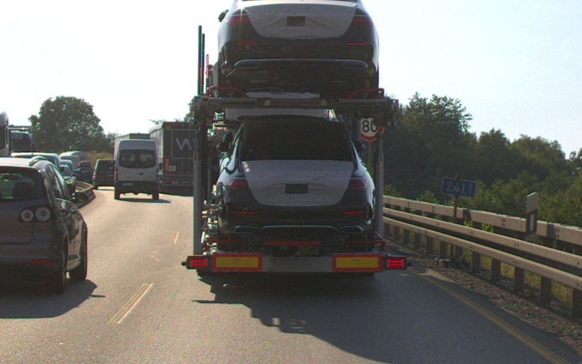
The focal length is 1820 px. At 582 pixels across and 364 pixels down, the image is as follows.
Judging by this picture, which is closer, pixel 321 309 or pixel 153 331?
pixel 153 331

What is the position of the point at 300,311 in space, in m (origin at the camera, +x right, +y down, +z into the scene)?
(0.10, 1.33, 18.76)

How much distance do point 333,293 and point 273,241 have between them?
129cm

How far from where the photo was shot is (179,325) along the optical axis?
17187 millimetres

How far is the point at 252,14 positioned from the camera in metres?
20.3

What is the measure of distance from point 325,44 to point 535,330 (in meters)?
4.85

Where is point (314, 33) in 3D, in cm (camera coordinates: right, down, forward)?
(26, -164, 2021)

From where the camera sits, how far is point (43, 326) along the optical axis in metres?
16.9

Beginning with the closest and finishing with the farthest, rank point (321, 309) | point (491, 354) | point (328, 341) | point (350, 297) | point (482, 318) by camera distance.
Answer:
point (491, 354) < point (328, 341) < point (482, 318) < point (321, 309) < point (350, 297)

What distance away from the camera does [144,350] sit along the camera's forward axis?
48.9 feet

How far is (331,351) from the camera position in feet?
49.8

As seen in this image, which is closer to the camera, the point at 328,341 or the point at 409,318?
the point at 328,341

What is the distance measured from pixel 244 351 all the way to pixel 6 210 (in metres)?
5.65

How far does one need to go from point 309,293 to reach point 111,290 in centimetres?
239

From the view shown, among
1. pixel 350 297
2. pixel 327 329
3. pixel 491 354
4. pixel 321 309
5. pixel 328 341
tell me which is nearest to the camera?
pixel 491 354

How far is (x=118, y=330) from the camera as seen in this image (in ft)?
54.0

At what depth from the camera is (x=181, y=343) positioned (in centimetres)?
1553

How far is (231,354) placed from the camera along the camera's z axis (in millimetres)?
14638

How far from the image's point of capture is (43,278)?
20.3 metres

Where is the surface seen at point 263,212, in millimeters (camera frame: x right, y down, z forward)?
(-301, 339, 20200)

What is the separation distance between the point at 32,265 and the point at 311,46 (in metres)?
3.86

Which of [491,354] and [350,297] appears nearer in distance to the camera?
[491,354]

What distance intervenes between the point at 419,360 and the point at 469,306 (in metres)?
5.43
